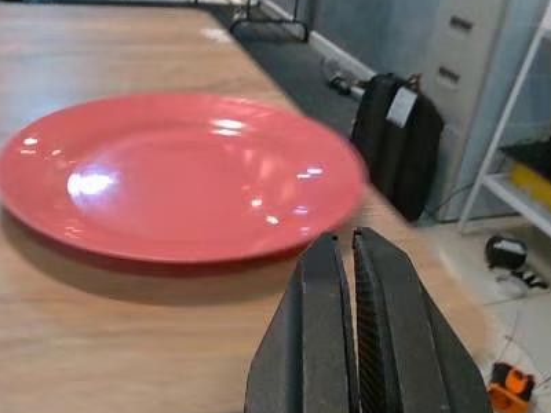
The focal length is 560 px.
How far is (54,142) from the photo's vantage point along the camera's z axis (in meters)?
0.335

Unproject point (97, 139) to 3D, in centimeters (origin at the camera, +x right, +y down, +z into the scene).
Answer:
(-11.4, -4.3, 35.7)

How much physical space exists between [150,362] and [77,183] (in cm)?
12.9

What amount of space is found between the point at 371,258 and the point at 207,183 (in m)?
0.251

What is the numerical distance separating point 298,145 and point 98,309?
0.608 feet

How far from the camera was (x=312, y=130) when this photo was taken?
1.300 feet

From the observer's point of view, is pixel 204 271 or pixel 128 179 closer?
pixel 204 271

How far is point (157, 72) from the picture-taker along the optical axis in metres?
0.529

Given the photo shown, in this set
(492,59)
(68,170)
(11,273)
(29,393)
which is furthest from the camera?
(492,59)

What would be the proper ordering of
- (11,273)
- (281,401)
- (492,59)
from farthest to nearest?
1. (492,59)
2. (11,273)
3. (281,401)

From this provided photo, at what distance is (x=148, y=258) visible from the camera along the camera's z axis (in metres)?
0.246

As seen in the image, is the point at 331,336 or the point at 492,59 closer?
the point at 331,336

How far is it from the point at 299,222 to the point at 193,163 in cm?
9.9

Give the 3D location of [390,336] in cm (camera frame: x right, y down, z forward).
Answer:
(1.5, 1.7, 7.6)

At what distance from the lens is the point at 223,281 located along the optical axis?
0.874ft

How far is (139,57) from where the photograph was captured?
0.567 metres

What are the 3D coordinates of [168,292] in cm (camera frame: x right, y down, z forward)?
(-4.8, 3.9, 25.7)

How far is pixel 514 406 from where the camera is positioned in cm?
102.6

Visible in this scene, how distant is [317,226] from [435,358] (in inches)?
8.08

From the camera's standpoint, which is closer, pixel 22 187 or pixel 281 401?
pixel 281 401

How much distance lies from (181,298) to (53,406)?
0.070 meters

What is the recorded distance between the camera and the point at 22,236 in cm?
28.4

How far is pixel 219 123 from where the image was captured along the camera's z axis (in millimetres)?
403
